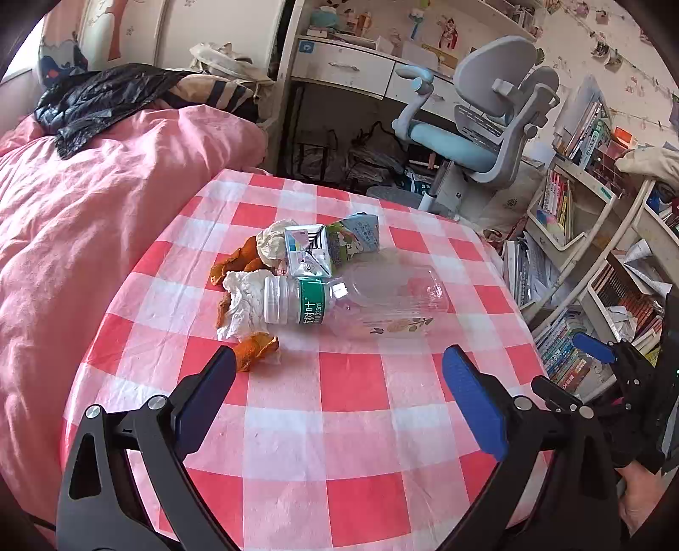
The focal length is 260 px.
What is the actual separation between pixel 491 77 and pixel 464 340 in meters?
0.713

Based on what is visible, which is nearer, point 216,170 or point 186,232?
point 186,232

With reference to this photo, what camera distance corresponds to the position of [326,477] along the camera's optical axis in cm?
14.0

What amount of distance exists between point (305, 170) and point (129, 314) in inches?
51.38

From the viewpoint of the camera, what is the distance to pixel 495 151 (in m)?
0.612

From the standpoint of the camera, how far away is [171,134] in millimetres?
377

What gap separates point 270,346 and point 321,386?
0.166 feet

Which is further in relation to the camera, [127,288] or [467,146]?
[467,146]

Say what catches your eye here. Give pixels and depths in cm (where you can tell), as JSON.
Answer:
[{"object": "plastic bottle", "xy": [352, 299], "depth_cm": 20.4}, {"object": "bed", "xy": [85, 211]}, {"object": "squashed milk carton", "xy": [307, 254], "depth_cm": 21.5}, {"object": "checked tablecloth", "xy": [339, 424], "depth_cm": 17.3}]

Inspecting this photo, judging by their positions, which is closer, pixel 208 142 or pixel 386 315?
pixel 386 315

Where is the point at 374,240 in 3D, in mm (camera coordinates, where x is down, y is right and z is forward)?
(-39, 41, 288)

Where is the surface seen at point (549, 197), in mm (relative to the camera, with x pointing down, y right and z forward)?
(-282, 760, 679)

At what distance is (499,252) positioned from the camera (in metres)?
0.910

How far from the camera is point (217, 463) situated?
0.417ft

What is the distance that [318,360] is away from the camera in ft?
0.690

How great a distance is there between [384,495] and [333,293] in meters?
0.163

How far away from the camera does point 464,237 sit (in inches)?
17.08

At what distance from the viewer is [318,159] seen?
4.266 ft
